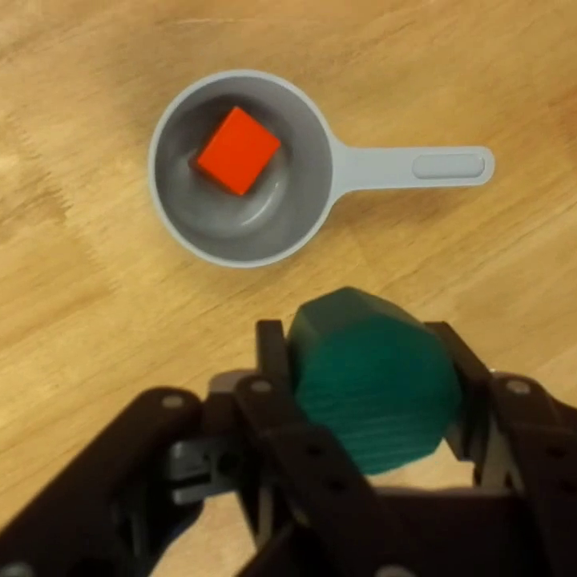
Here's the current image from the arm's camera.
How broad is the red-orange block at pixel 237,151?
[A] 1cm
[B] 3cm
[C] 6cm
B

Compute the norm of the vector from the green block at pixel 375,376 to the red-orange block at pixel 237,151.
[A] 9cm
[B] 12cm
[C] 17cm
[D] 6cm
C

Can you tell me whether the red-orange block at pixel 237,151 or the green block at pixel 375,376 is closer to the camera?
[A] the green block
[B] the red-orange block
A

